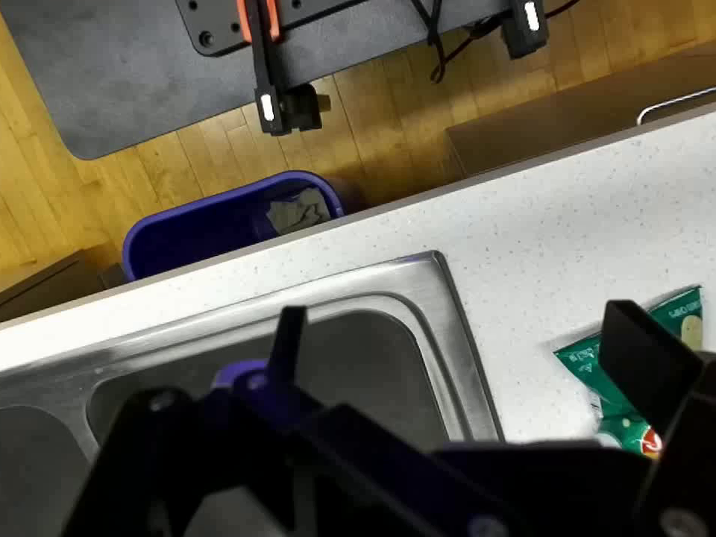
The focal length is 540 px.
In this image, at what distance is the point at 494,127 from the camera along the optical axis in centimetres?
101.2

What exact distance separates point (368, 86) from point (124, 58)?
2.790ft

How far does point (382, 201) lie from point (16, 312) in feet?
2.845

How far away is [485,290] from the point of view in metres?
0.473

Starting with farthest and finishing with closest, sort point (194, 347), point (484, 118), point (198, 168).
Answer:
point (198, 168) → point (484, 118) → point (194, 347)

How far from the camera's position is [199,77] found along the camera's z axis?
0.447 m

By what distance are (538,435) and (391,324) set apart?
17.6cm

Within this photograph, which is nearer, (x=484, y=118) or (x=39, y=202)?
(x=484, y=118)

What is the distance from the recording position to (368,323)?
1.647ft

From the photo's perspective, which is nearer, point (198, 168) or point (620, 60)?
point (620, 60)

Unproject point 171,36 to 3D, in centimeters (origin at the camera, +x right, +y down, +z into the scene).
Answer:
(-15.1, -18.9, 43.9)

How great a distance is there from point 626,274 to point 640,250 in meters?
0.023

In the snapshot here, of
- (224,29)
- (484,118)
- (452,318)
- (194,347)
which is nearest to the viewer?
(224,29)

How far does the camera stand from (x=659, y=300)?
0.460m

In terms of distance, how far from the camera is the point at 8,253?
1.476m

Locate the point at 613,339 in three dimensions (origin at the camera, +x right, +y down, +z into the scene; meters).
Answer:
(0.070, 0.020, 0.151)

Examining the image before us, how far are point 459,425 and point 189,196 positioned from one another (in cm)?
106.2

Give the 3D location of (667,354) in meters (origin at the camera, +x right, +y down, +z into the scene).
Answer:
(0.070, 0.020, 0.125)

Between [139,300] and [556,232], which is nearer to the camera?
[556,232]

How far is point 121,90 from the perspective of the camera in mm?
457

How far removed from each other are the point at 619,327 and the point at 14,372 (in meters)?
0.596

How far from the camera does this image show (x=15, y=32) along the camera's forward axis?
44.9cm

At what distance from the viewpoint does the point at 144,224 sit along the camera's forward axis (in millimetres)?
889
